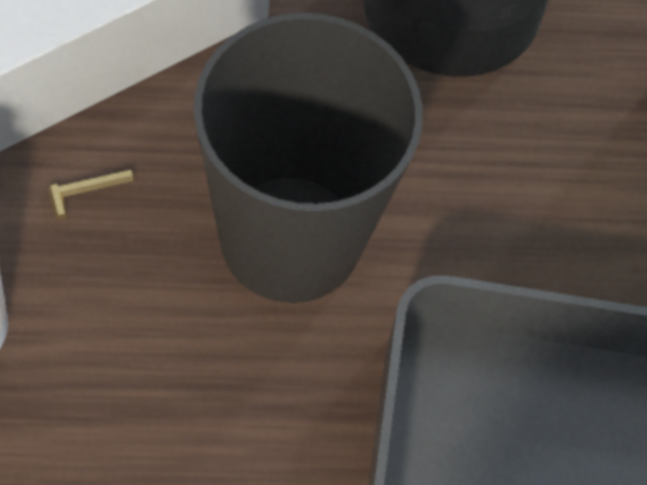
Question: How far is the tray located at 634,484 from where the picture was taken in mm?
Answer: 791 millimetres

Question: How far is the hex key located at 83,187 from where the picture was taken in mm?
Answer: 831 millimetres

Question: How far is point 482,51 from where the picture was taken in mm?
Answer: 860 millimetres

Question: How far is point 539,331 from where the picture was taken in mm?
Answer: 810 millimetres

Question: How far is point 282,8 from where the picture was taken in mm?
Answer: 888 millimetres

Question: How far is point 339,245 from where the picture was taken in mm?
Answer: 758 millimetres

